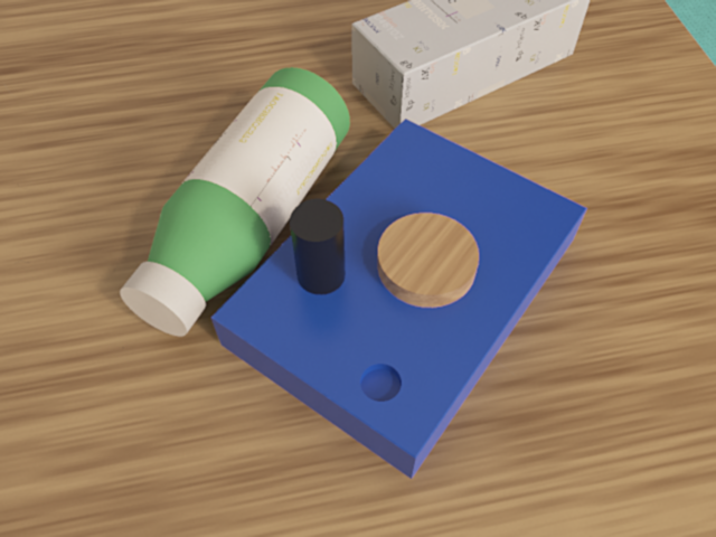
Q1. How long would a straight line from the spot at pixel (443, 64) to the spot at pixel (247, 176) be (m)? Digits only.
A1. 0.118

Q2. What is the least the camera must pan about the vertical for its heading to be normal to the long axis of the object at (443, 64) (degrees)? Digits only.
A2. 32

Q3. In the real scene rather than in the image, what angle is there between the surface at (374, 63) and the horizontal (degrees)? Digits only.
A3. 90

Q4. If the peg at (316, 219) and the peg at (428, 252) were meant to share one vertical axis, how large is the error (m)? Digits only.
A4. 0.043

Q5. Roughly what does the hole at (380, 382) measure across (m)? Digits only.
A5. 0.015

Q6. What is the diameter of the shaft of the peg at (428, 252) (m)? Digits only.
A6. 0.040

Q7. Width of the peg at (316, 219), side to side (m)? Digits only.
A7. 0.020

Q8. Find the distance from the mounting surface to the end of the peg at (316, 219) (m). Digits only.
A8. 0.035

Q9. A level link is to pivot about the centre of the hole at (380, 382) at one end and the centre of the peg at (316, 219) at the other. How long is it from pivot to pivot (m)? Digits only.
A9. 0.052

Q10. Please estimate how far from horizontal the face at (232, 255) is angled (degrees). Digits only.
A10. 66

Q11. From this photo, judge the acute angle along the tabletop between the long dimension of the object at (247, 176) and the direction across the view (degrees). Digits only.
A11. 64

